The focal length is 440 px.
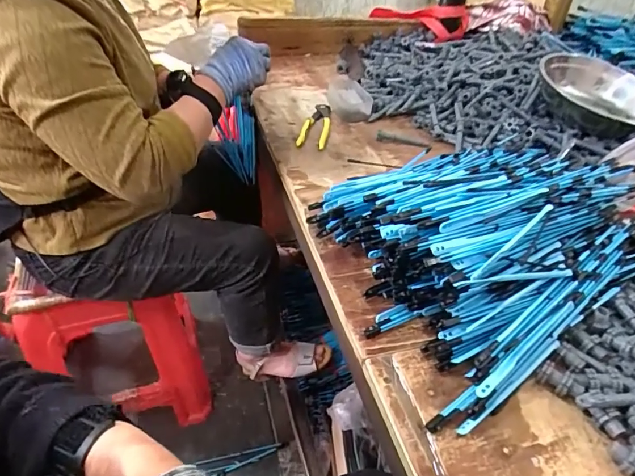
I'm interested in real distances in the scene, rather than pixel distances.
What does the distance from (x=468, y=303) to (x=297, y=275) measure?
1091mm

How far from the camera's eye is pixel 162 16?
211.0cm

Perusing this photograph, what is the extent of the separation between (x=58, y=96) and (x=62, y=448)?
41.7 centimetres

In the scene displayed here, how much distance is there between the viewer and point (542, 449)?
0.372 metres

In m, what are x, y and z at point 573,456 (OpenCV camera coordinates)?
(0.215, 0.184, 0.369)

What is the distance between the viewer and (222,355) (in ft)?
4.352

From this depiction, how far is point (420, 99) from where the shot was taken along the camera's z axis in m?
0.905

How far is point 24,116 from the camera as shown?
0.530 metres

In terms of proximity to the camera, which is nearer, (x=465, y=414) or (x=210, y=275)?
(x=465, y=414)

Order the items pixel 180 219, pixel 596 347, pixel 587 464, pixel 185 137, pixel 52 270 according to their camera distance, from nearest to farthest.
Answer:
pixel 587 464 → pixel 596 347 → pixel 185 137 → pixel 52 270 → pixel 180 219

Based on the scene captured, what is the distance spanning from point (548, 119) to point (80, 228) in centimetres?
86.8

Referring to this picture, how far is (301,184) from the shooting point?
673 mm

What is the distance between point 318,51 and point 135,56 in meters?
0.623

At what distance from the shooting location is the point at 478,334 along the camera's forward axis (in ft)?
1.418

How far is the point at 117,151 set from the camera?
564 mm

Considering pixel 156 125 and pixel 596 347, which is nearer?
pixel 596 347

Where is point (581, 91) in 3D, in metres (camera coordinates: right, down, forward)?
(0.499, -0.278, 0.847)

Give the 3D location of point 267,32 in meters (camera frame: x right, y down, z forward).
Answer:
(-0.125, -0.508, 1.091)

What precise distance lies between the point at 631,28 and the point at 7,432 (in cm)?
171.8

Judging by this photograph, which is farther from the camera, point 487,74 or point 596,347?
point 487,74

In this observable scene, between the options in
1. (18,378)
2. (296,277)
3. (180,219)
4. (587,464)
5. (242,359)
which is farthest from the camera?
(296,277)

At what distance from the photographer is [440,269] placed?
42.7 cm

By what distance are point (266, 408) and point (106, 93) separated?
0.949 m
